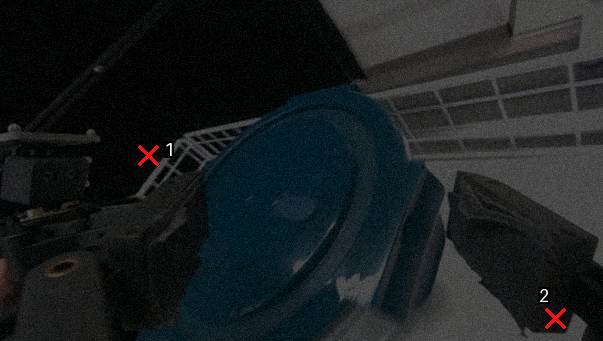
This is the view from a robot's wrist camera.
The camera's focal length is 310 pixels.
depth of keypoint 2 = 6.8 cm
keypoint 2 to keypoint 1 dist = 105.5 cm
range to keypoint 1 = 97.2 cm
